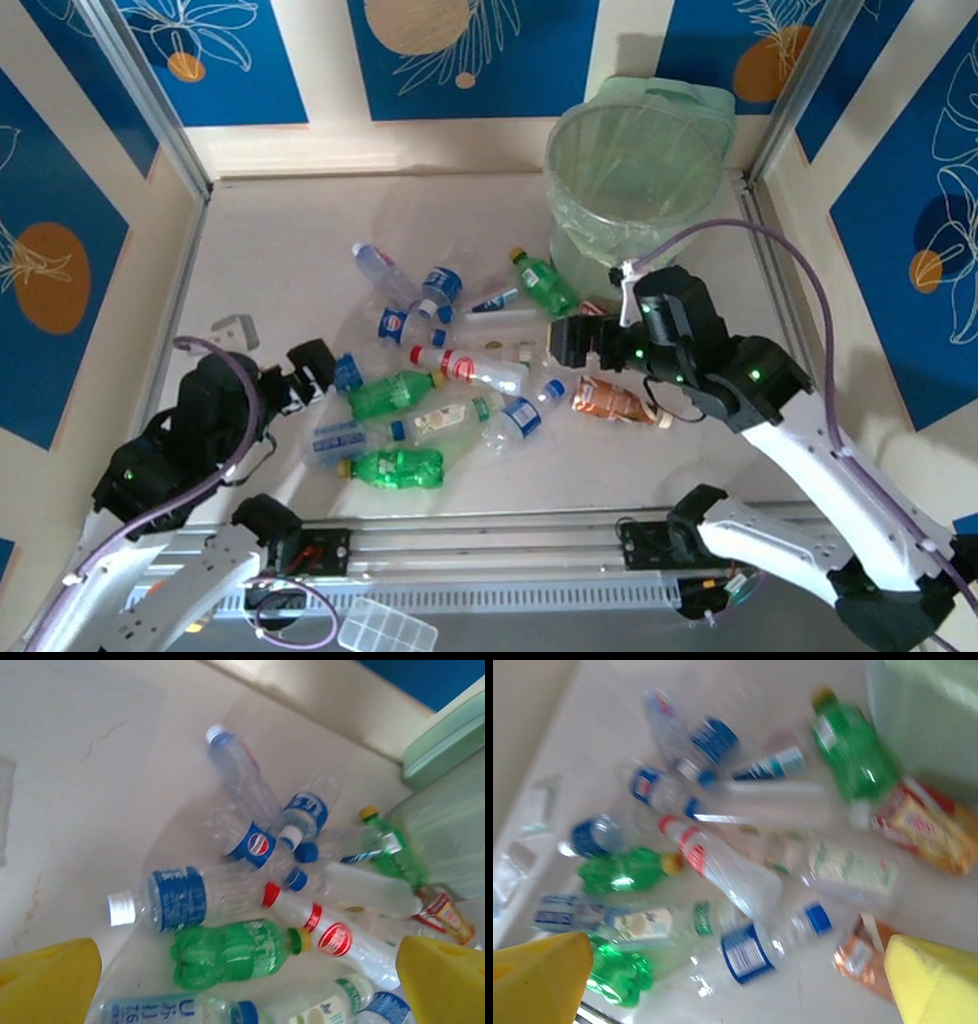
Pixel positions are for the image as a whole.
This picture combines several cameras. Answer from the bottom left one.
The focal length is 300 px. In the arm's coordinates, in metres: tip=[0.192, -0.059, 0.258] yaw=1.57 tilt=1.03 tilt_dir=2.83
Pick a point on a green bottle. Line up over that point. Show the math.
Green bottle: pixel (235, 952)
Where the gripper would land: (133, 988)
Gap right in the image ≈ 0.083 m
Gap up in the image ≈ 0.031 m
Image right, in the arm's axes = (cos(yaw), sin(yaw)) = (cos(1.57), sin(1.57)) = (0.001, 1.000)
Image up, in the arm's axes = (-sin(yaw), cos(yaw)) = (-1.000, 0.001)
Move = gap right * image right + gap up * image up = 0.083 * (0.001, 1.000) + 0.031 * (-1.000, 0.001) = (-0.031, 0.083) m
Goal = tip + move = (0.192, -0.059) + (-0.031, 0.083) = (0.161, 0.024) m
Length of the move = sqrt((-0.031)^2 + 0.083^2) = 0.089 m
Already lined up (within 0.02 m)? 0.089 >= 0.02, so no
